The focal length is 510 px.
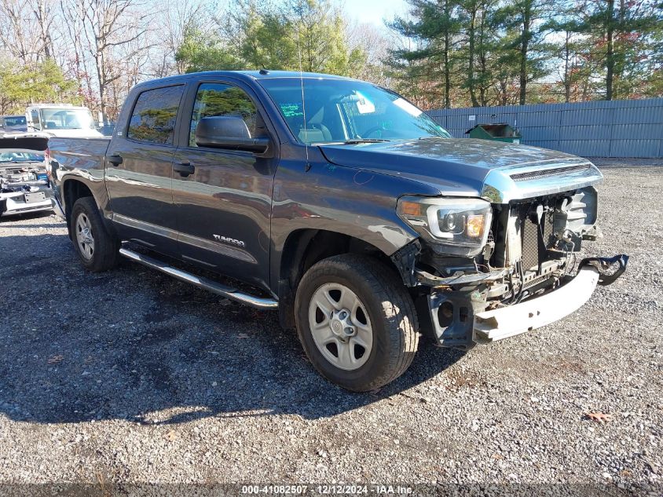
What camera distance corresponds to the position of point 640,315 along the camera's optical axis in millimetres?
4283

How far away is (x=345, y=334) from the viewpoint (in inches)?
122

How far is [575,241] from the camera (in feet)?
11.1

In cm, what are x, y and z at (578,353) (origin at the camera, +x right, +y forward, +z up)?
(178, 367, -76)

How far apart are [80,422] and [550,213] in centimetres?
310

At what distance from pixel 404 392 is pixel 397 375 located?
0.30 meters

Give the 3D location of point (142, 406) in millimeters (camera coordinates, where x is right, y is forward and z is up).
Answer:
(-1148, 3104, -960)

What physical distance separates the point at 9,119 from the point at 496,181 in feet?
67.5

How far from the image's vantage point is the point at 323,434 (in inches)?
111

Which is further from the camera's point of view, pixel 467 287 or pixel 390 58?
pixel 390 58

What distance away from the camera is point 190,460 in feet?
8.58

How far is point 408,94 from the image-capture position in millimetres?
31371

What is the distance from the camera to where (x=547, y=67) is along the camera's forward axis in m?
26.2

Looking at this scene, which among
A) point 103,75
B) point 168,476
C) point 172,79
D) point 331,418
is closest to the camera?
point 168,476

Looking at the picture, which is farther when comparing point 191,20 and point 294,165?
point 191,20

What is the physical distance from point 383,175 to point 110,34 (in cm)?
4404

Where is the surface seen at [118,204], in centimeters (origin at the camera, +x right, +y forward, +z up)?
(-212, 507, 44)

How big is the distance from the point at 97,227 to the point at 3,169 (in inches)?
200

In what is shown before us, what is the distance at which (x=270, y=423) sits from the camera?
293 centimetres

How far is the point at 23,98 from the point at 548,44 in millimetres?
27651

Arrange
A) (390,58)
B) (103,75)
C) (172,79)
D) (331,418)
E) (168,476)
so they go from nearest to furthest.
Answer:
(168,476), (331,418), (172,79), (390,58), (103,75)

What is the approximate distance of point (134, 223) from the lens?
4896mm
